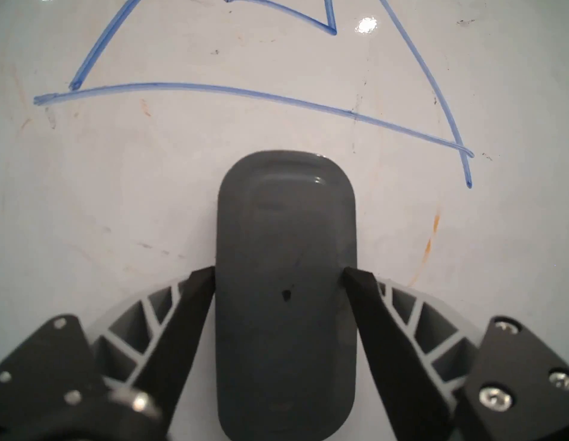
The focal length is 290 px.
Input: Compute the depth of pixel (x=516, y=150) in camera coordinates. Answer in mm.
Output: 178 mm
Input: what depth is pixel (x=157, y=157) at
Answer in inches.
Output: 4.9 in
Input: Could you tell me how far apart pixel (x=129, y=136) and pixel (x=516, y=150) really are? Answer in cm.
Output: 23.6 cm
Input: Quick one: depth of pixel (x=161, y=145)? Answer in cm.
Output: 12.6 cm
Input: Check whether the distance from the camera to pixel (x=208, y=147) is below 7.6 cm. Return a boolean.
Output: false
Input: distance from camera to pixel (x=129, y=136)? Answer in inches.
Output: 4.8 in
